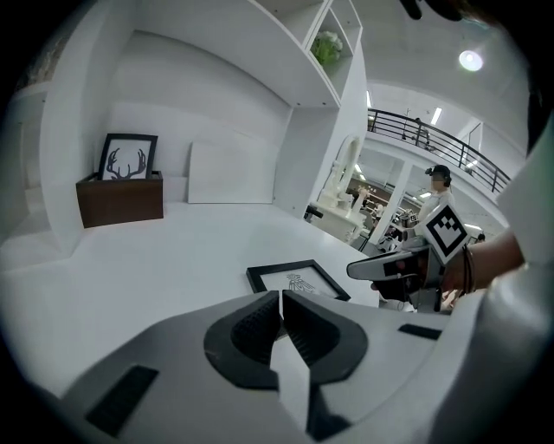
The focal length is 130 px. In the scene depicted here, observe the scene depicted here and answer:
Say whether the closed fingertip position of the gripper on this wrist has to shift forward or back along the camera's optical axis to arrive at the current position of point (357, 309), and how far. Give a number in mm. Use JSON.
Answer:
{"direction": "back", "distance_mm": 44}

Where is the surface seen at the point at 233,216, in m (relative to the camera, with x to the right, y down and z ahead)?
(-0.146, -0.024, 0.400)

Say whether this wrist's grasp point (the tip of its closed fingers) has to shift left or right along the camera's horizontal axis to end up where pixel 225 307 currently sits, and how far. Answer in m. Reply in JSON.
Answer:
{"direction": "left", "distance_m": 0.045}

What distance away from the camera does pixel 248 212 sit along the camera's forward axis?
0.474 meters

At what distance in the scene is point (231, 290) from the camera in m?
0.172

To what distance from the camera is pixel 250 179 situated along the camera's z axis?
1.768 ft

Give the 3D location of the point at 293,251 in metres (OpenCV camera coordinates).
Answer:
(0.036, 0.069, 0.318)

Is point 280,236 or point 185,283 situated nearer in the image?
point 185,283

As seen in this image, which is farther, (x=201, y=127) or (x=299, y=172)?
(x=299, y=172)

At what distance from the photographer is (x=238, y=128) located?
41.6cm

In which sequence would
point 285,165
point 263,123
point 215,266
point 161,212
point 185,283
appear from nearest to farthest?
point 185,283
point 215,266
point 161,212
point 263,123
point 285,165

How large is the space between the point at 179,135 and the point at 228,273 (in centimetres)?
42.2

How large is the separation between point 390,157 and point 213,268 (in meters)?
4.480

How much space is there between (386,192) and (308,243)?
5475mm

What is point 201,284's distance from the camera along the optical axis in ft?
0.530

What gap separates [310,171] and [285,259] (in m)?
0.411

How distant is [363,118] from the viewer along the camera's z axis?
1271 mm

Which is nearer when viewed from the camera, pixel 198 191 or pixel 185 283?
pixel 185 283

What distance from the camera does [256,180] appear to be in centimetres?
56.7

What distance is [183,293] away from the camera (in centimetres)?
13.7

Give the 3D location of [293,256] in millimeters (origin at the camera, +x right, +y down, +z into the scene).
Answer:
(34, 76, 301)

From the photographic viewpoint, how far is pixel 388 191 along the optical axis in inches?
156.16

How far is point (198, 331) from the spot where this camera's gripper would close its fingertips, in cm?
7.8

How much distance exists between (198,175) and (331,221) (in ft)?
3.367

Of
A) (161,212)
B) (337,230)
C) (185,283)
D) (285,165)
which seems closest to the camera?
(185,283)

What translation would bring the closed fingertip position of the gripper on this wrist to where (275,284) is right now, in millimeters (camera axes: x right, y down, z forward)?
(-14, 42, 87)

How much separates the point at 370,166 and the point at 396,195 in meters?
1.659
